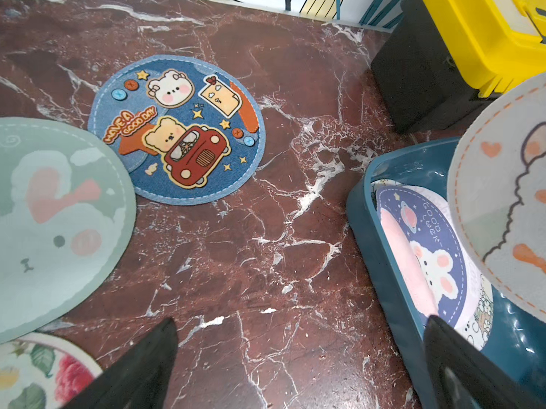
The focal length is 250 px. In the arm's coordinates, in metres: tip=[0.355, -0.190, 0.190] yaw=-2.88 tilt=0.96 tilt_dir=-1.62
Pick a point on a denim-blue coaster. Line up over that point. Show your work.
Denim-blue coaster: pixel (175, 129)
Going straight down, the gripper lands at: (228, 315)
Error right in the picture ≈ -0.080 m
Error up in the picture ≈ 0.177 m
Picture right, in the arm's axes = (cos(yaw), sin(yaw)) = (cos(-2.88), sin(-2.88)) = (-0.966, -0.259)
Picture up, in the arm's axes = (-sin(yaw), cos(yaw)) = (0.259, -0.966)
Move = error right * picture right + error up * picture up = -0.080 * (-0.966, -0.259) + 0.177 * (0.259, -0.966) = (0.123, -0.150) m
New position = tip + move = (0.355, -0.190) + (0.123, -0.150) = (0.478, -0.340) m
Distance to move = sqrt(0.123^2 + (-0.150)^2) = 0.194 m
Lined up to begin with (within 0.02 m)? 0.194 >= 0.02, so no
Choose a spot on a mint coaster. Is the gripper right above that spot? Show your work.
Mint coaster: pixel (28, 229)
Going straight down, the gripper lands at: (228, 315)
Error right in the picture ≈ -0.169 m
Error up in the picture ≈ 0.061 m
Picture right, in the arm's axes = (cos(yaw), sin(yaw)) = (cos(-2.88), sin(-2.88)) = (-0.966, -0.259)
Picture up, in the arm's axes = (-sin(yaw), cos(yaw)) = (0.259, -0.966)
Move = error right * picture right + error up * picture up = -0.169 * (-0.966, -0.259) + 0.061 * (0.259, -0.966) = (0.179, -0.015) m
New position = tip + move = (0.355, -0.190) + (0.179, -0.015) = (0.534, -0.205) m
Distance to move = sqrt(0.179^2 + (-0.015)^2) = 0.180 m
Lined up (within 0.02 m)? 0.180 >= 0.02, so no
